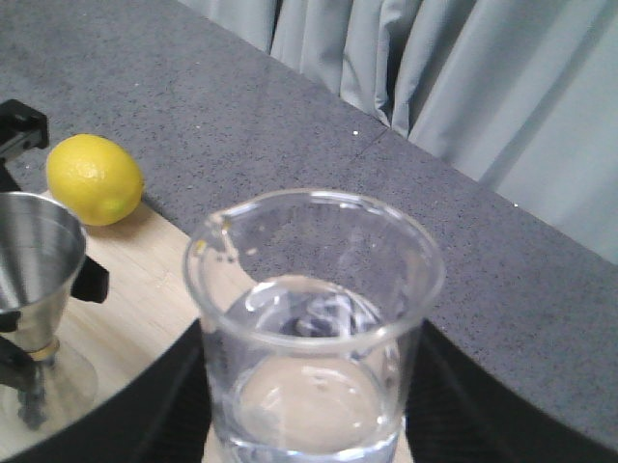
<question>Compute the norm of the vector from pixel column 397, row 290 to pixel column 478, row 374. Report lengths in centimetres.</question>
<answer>8.7 cm</answer>
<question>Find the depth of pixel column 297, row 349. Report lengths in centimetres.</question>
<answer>9.6 cm</answer>
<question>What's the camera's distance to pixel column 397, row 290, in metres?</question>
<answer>0.173 m</answer>
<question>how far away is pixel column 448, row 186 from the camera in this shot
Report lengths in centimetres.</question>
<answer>57.6 cm</answer>
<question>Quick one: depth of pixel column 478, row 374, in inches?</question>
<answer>3.4 in</answer>
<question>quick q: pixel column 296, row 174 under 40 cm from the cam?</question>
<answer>no</answer>
